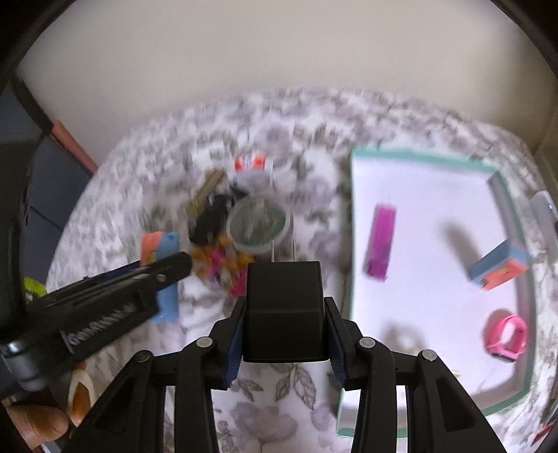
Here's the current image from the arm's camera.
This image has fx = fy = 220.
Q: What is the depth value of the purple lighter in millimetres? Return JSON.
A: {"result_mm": 203}
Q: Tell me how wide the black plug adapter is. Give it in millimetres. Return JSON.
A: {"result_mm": 37}
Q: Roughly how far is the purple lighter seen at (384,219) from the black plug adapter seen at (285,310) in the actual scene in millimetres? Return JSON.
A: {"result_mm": 160}
